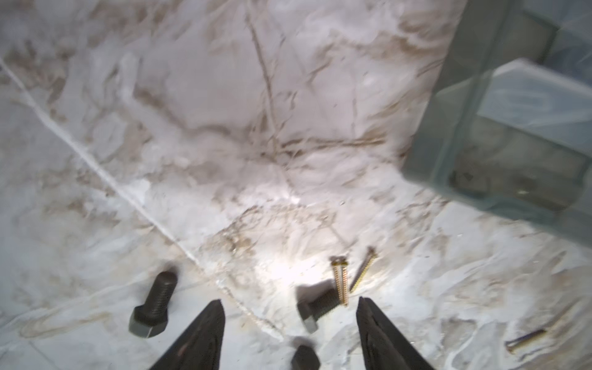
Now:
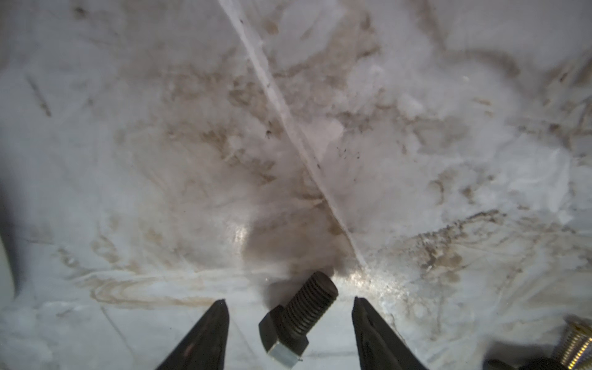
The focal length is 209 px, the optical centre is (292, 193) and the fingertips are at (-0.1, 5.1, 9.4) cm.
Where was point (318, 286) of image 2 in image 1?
[158, 280]
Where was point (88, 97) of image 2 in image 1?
out of view
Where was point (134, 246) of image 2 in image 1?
[42, 289]
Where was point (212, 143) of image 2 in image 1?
[75, 210]
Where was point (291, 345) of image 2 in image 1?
[154, 324]
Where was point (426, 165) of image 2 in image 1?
[204, 190]
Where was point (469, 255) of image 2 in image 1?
[254, 236]
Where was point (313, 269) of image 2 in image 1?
[163, 271]
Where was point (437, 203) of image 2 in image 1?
[220, 210]
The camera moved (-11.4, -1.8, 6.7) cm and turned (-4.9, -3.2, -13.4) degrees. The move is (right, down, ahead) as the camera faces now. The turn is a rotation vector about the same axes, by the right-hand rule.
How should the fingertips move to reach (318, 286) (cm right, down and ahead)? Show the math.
Match in image 1: (158, 280)
Lens distortion: small
Corrected for the turn = (158, 280) rotated by (4.9, 3.2, 13.4) degrees = (163, 228)
Shift in x = 163 - 318 = -155 px
Pixels from centre = 163 - 292 = -129 px
Depth = (focal length * move right - pixels from centre * move ahead) / shift = (209 * (-11.4) - (-129) * 6.7) / (-155) = (-2382.6 - (-864.3)) / (-155) = -1518.3 / (-155) = 9.8 cm
Right of the camera: about 1.3 cm
Down from the camera: about 4.1 cm
From the fingertips = (right, down, depth) - fingertips = (1.3, 4.1, 9.8) - (-0.1, 5.1, 9.4) = (1.4, -1.0, 0.4) cm
Is that point where the fingertips would close? maybe
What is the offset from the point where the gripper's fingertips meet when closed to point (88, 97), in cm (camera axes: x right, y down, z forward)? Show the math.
Match in image 1: out of view, so can't triangulate
Depth by eye: about 9.7 cm
Right of the camera: about -9.5 cm
Down from the camera: about -4.2 cm
From the fingertips = (right, down, depth) - fingertips = (-9.5, -4.2, 9.7) - (-0.1, 5.1, 9.4) = (-9.4, -9.3, 0.3) cm
Is that point where the fingertips would close? no
